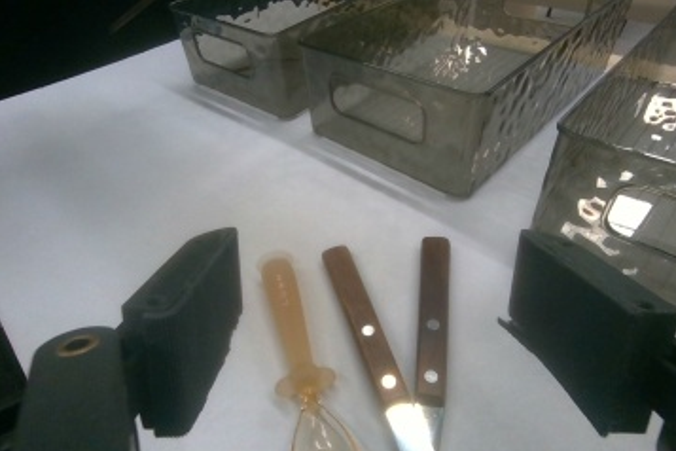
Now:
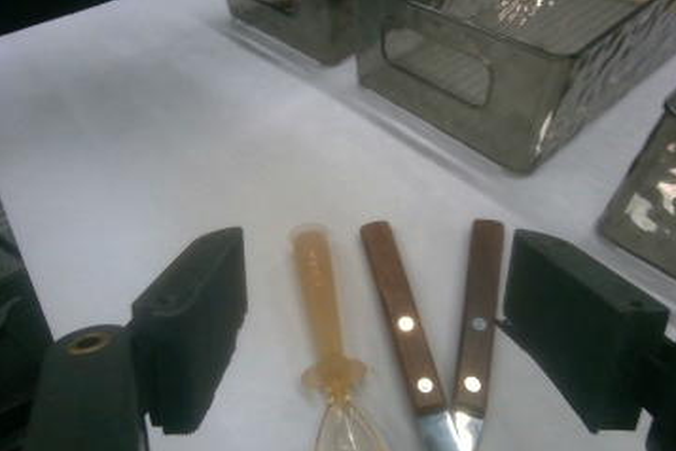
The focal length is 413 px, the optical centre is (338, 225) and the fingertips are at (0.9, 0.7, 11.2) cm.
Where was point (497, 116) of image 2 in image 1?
[435, 150]
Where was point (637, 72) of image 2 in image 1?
[547, 109]
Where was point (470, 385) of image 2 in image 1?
[429, 377]
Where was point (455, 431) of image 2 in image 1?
[419, 419]
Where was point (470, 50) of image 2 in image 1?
[405, 95]
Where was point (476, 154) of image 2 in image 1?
[421, 184]
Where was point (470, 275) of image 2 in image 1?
[422, 284]
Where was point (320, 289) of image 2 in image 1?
[289, 307]
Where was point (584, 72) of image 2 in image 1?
[498, 108]
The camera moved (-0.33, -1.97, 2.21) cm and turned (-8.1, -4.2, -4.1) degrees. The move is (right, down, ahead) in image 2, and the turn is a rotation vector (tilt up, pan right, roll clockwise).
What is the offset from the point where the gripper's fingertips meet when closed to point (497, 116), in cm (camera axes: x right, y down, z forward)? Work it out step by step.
Match in image 1: (435, 150)
Lens distortion: small
Without the rotation = (435, 150) rotated by (8.1, 4.2, 4.1) degrees = (479, 94)
Disparity in y = 94 - 116 = -22 px
Pixels from centre = 94 - 225 = -131 px
Depth = (focal length * move down - pixels from centre * move ahead) / disparity = (413 * (-1.97) - (-131) * 2.21) / (-22) = (-813.61 - (-289.51)) / (-22) = -524.1 / (-22) = 23.8 cm
Right of the camera = (x - centre x) * depth / focal length = (497 - 338) * 23.8 / 413 = 9.2 cm
Down from the camera = (y - centre y) * depth / focal length = (116 - 225) * 23.8 / 413 = -6.3 cm
Offset = (right, down, depth) - fingertips = (9.2, -6.3, 23.8) - (0.9, 0.7, 11.2) = (8.3, -7.0, 12.6) cm
Is that point where the fingertips would close? no
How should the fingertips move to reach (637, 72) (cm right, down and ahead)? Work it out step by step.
Match in image 1: (547, 109)
Lens distortion: small
Without the rotation = (547, 109) rotated by (8.1, 4.2, 4.1) degrees = (609, 55)
Disparity in x = 609 - 637 = -28 px
Pixels from centre = 609 - 338 = 271 px
Depth = (focal length * move right - pixels from centre * move ahead) / disparity = (413 * (-0.33) - 271 * 2.21) / (-28) = (-136.29 - 598.91) / (-28) = -735.2 / (-28) = 26.3 cm
Right of the camera ≈ 19.3 cm
Down from the camera ≈ -9.8 cm
Offset = (right, down, depth) - fingertips = (19.3, -9.8, 26.3) - (0.9, 0.7, 11.2) = (18.4, -10.5, 15.1) cm
Is that point where the fingertips would close? no
